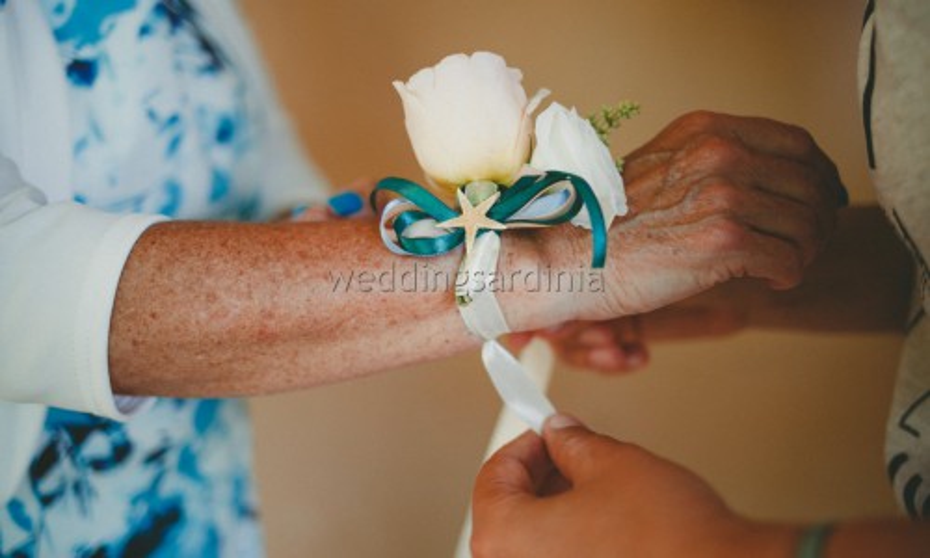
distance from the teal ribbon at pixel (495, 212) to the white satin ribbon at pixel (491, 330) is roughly 6.3cm
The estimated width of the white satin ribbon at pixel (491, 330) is 1.3cm.
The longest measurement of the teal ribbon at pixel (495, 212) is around 10.2cm.
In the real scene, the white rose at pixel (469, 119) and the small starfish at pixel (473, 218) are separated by 4.4cm, point to point.
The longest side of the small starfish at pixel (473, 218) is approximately 2.9cm.
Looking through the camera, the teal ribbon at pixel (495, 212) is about 38.8cm away.
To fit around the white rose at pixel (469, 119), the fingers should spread 5.9cm.
